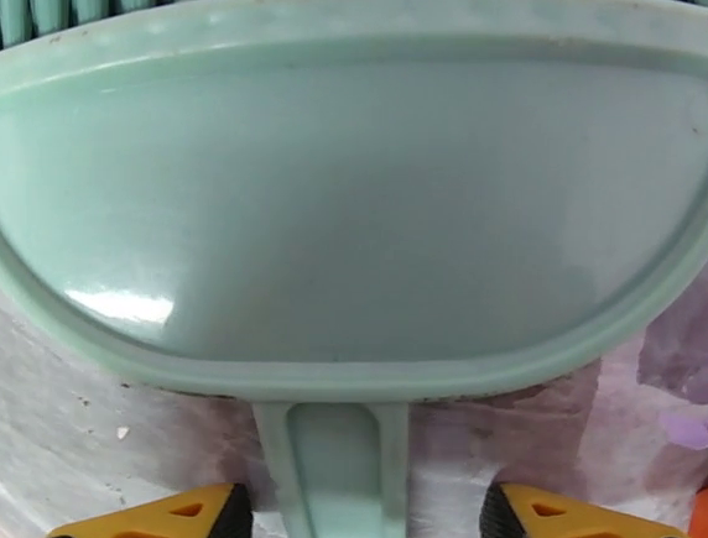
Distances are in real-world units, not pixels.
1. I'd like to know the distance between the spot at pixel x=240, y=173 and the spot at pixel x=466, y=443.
0.057 metres
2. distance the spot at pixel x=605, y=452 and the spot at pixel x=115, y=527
0.087 metres
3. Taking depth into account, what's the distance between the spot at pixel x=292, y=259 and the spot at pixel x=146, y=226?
0.020 metres
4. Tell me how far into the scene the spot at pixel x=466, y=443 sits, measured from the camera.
0.084 metres
